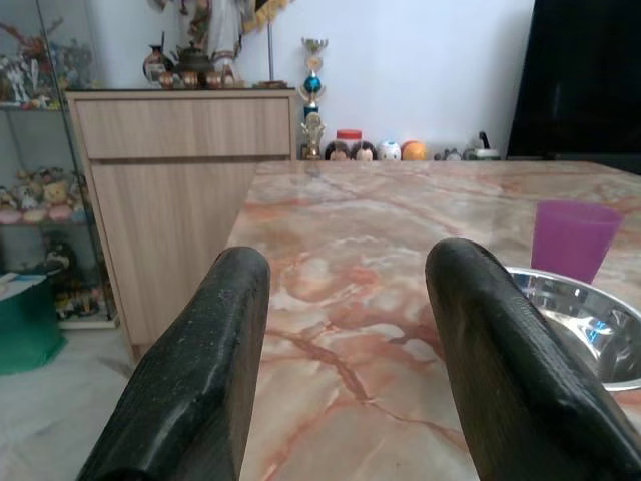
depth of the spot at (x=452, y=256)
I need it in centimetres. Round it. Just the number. 10
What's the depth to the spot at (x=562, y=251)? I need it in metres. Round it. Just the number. 0.39
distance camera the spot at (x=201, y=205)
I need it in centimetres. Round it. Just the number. 114
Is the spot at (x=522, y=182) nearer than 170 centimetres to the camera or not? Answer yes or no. Yes.
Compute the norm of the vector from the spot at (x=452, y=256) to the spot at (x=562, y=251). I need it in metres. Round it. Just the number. 0.36
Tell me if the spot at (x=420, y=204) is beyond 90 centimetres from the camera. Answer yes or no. No.
